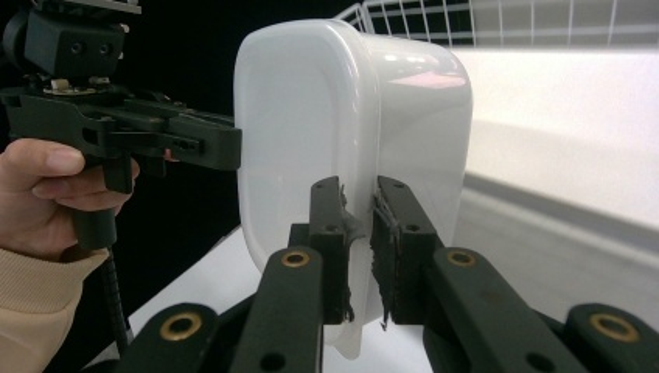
Q: Of the two, the tub at (311, 117) and pixel (223, 134), which one is farther back?
A: Pixel (223, 134)
Q: Which one's further back, pixel (550, 282) or pixel (364, 190)?
A: Pixel (550, 282)
Q: What's the straight distance from pixel (655, 128) over to the tub at (311, 117)?
A: ~18.2 inches
Q: Is pixel (353, 170) or is pixel (411, 67) the farther one from the camera?
A: Pixel (411, 67)
Q: Compare the depth of pixel (655, 128) and pixel (622, 264). Which is farther?
A: Pixel (655, 128)
Q: Based on this photo, what's the distance between pixel (223, 134) and pixel (622, 264)?
A: ~14.2 inches
Q: Quick check: how far is pixel (411, 67) from pixel (550, 282)?
A: ~11.0 inches
Q: How far is pixel (364, 190) away from pixel (353, 170)?
A: ~0.3 inches
